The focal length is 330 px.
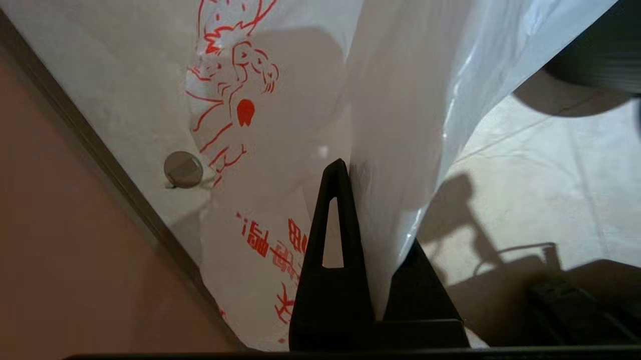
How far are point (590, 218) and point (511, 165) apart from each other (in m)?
0.176

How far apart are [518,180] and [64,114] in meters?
0.679

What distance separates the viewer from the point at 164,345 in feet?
1.442

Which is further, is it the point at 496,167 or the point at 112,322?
the point at 496,167

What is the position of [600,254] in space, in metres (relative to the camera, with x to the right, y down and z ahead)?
(0.486, 0.119, 0.556)

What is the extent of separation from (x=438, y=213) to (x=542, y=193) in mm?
169

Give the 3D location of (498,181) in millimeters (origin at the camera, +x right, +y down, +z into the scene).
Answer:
(285, -6, 517)

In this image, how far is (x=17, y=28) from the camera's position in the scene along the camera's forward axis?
42.9 cm

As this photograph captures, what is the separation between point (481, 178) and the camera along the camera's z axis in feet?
1.689

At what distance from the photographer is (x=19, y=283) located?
0.316 meters

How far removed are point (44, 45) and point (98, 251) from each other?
0.289 m

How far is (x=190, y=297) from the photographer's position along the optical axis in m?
0.529

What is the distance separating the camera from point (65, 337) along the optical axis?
333mm

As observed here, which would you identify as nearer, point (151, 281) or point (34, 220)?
point (34, 220)

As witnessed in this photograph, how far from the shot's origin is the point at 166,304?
477 mm

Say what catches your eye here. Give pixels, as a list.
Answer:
- new bag (260, 150)

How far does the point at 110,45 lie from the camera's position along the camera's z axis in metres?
0.438

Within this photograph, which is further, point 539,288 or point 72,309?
point 539,288
